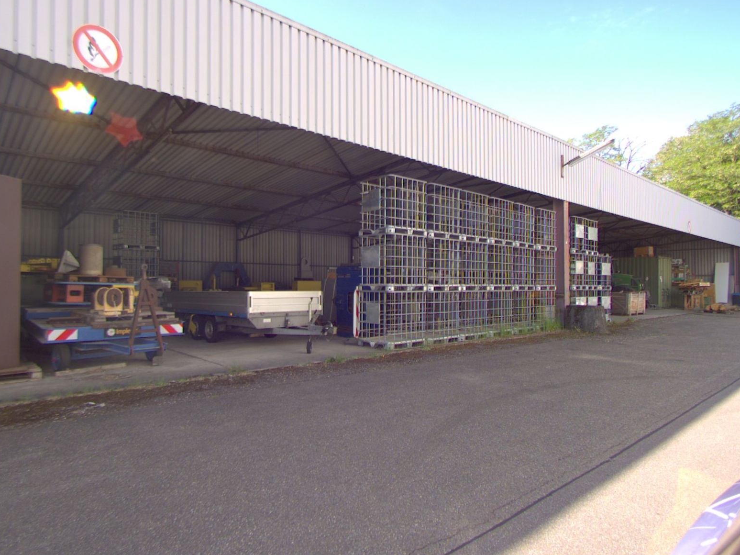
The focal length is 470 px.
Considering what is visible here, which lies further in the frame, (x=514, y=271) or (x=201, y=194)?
(x=201, y=194)

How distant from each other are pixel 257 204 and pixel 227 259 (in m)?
3.84

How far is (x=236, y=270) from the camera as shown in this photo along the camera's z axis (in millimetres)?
19655

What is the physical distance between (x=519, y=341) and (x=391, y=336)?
331 cm

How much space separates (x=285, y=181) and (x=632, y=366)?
40.5 feet

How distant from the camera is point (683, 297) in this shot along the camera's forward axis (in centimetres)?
2904

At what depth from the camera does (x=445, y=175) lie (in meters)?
18.0

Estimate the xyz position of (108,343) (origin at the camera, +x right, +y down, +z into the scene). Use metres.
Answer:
(-3.83, 0.93, 6.72)

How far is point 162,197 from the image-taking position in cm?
1748

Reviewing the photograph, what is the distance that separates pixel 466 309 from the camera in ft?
41.0

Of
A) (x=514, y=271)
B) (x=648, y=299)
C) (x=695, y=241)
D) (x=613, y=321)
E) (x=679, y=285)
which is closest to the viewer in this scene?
(x=514, y=271)

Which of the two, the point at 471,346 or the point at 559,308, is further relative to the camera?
the point at 559,308

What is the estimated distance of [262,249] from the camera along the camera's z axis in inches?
939

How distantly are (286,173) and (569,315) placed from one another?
10.0 m

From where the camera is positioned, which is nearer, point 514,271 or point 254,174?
point 514,271

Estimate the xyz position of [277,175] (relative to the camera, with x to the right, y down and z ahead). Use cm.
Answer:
(-323, -341, 1629)

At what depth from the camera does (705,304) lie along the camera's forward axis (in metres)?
28.8

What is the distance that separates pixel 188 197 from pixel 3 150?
6.76 m

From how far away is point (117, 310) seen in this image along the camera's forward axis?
23.1ft

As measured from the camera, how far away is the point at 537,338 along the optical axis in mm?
12262

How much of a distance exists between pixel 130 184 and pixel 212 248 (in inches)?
245

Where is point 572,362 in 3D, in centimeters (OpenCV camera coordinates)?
(363, 147, 881)

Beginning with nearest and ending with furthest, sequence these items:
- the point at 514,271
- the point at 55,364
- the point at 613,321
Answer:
1. the point at 55,364
2. the point at 514,271
3. the point at 613,321
